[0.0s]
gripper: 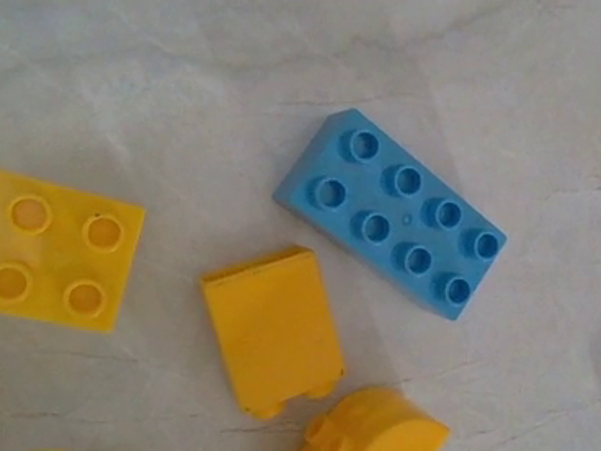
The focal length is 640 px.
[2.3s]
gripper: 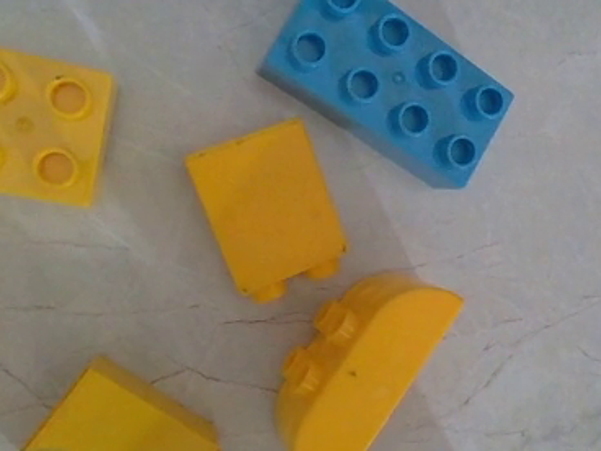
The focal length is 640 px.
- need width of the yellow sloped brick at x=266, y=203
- approximately 31 millimetres
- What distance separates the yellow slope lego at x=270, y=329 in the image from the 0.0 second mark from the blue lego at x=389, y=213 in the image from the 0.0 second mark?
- approximately 46 millimetres
